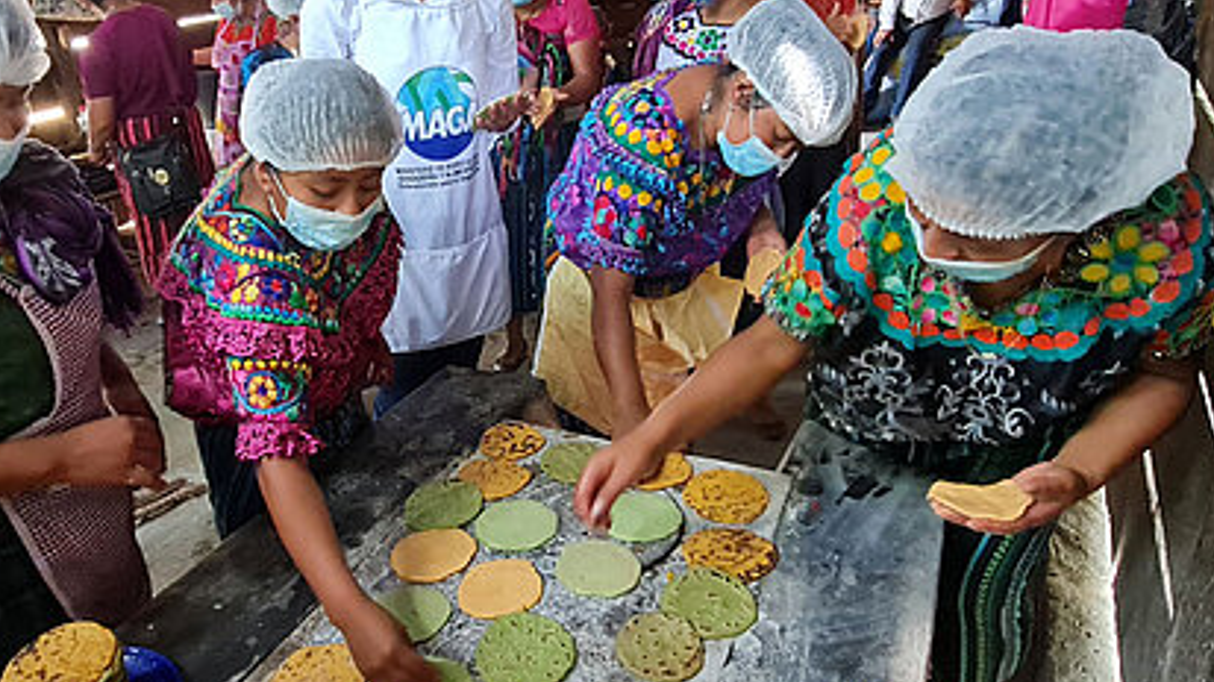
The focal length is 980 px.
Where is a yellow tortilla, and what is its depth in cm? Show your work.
Location: (983, 501)
Edge pixels: (930, 495), (1030, 504)
Size in the image = √((1030 − 930)² + (504 − 495)²) = 100 px
Actual size ≈ 13.4 cm
Distance = focal length × actual size ÷ size in the image = 980 × 13.4 ÷ 100 = 131.3 cm
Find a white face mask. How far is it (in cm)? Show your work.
Location: (974, 266)
Edge pixels: (918, 251), (1030, 268)
Size in the image = √((1030 − 918)² + (268 − 251)²) = 113 px
Actual size ≈ 14.5 cm
Distance = focal length × actual size ÷ size in the image = 980 × 14.5 ÷ 113 = 125.8 cm
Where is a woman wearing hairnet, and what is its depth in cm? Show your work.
Location: (989, 307)
Edge pixels: (936, 659), (1153, 42)
Size in the image = √((1153 − 936)² + (659 − 42)²) = 654 px
Actual size ≈ 90.2 cm
Distance = focal length × actual size ÷ size in the image = 980 × 90.2 ÷ 654 = 135.2 cm
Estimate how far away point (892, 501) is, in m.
1.54
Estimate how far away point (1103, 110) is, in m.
1.14
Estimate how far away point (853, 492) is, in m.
1.57
